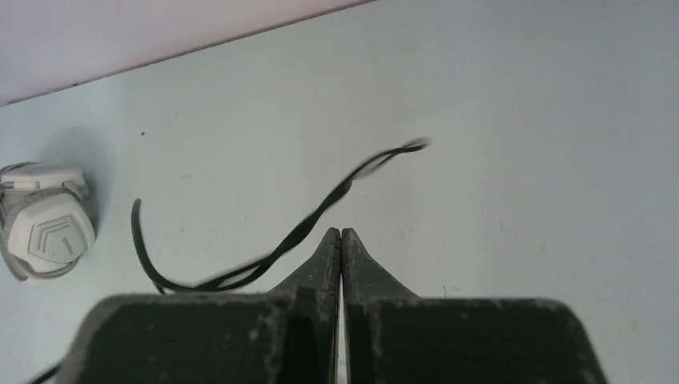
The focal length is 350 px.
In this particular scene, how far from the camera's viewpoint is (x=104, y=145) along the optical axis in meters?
0.537

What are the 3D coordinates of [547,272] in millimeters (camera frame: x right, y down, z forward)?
(173, 67, 288)

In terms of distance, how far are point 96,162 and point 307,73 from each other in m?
0.386

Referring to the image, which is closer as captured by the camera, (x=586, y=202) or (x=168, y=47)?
(x=586, y=202)

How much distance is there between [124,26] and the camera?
431 millimetres

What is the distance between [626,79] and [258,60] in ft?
1.244

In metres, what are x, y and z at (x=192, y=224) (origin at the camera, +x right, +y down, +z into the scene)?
(-0.195, 0.042, 0.448)

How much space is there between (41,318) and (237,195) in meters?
0.435

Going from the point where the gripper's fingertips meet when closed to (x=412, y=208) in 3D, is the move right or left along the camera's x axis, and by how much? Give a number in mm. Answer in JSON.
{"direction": "right", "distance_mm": 70}

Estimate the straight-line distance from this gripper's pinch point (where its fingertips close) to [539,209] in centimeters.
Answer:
22.5

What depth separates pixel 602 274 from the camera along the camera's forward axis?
273mm

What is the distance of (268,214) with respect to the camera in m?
0.403

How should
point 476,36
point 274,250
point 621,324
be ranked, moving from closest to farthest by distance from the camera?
point 621,324 < point 476,36 < point 274,250

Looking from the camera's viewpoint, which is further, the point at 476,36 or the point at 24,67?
the point at 24,67

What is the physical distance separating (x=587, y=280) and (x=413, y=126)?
200 mm

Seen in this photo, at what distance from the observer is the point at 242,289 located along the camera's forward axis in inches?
16.04

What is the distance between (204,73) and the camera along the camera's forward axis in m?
0.467

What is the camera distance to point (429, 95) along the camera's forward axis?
1.125ft

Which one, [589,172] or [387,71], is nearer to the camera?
[589,172]

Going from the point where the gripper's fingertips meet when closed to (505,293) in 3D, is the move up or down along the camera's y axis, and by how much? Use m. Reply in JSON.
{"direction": "down", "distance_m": 0.070}

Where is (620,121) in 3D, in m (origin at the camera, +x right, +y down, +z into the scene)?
(0.228, -0.058, 0.279)

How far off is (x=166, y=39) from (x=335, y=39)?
9.51 inches

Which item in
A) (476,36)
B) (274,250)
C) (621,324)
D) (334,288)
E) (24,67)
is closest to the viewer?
(334,288)

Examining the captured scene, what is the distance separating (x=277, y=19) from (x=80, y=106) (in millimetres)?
397

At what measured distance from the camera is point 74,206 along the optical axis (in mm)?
465

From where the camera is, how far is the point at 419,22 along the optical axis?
35.5 centimetres

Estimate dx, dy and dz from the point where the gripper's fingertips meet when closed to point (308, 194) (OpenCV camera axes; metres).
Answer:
(-0.037, -0.015, 0.236)
